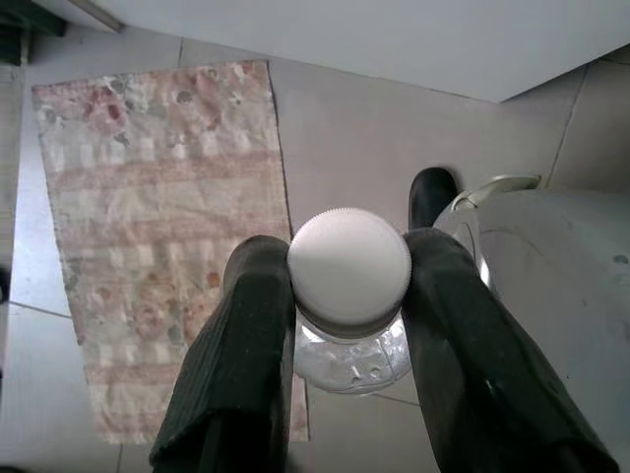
The white cap @ column 348, row 256 is approximately 0.025 m in width.
